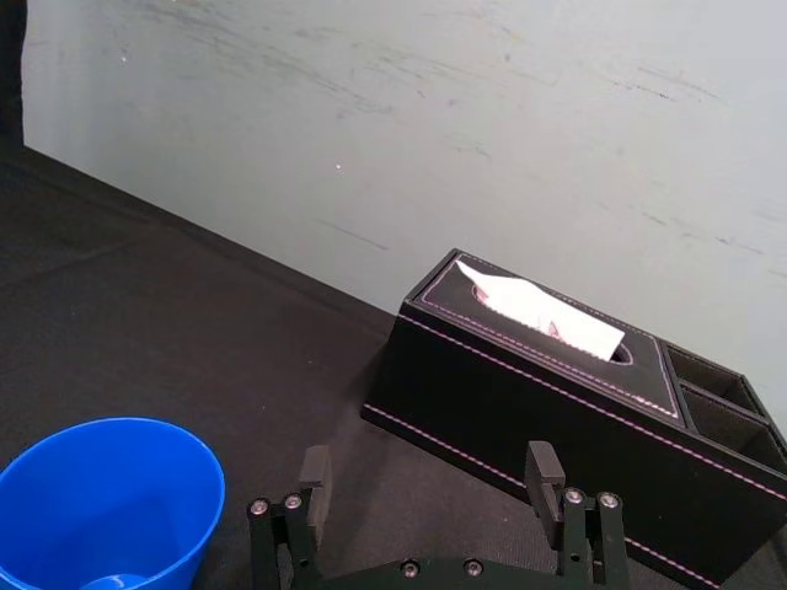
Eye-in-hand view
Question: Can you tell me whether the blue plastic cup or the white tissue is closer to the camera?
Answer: The blue plastic cup

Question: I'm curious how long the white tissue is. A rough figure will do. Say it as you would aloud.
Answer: One hundred five millimetres

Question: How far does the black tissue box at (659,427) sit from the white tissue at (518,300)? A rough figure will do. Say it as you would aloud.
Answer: One hundred fourteen millimetres

